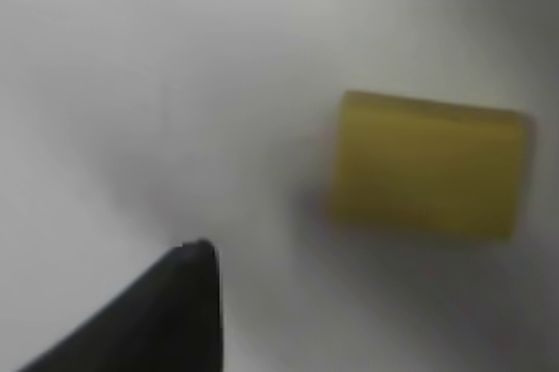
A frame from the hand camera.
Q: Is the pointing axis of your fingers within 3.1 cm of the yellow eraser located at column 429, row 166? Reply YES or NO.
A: YES
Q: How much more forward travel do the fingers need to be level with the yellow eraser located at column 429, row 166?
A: 22 mm
